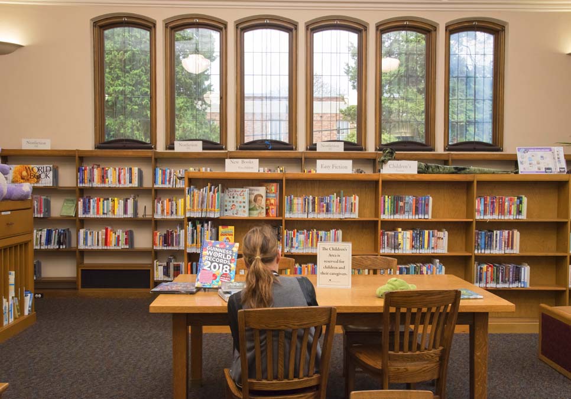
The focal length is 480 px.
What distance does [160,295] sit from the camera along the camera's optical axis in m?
2.72

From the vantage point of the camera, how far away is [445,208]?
5.20 m

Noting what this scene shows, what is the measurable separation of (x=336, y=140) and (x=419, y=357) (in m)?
5.11

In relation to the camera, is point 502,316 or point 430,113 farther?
point 430,113

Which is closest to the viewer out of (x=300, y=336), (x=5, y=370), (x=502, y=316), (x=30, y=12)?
(x=300, y=336)

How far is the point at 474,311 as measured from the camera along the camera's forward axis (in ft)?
8.68

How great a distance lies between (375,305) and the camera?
2564 millimetres

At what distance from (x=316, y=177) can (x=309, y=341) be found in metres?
2.80

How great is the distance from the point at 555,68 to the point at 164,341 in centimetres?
680

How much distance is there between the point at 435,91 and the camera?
288 inches

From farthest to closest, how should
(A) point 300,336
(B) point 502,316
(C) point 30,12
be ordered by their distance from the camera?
(C) point 30,12 → (B) point 502,316 → (A) point 300,336

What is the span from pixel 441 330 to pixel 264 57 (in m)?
5.73

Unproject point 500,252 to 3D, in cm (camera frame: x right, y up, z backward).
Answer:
(226, -55, -501)

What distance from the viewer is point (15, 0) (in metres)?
6.89

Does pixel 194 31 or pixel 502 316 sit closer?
pixel 502 316

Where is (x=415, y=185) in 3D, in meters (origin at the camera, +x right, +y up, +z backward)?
(1.42, 0.16, -5.22)

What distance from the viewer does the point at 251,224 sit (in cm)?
512

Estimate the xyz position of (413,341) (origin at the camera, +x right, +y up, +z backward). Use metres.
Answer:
(0.67, -0.74, -2.49)

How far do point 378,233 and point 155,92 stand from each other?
410 cm

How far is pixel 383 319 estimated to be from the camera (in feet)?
7.97

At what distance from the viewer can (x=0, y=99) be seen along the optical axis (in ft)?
22.9

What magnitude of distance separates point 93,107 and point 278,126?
2776mm
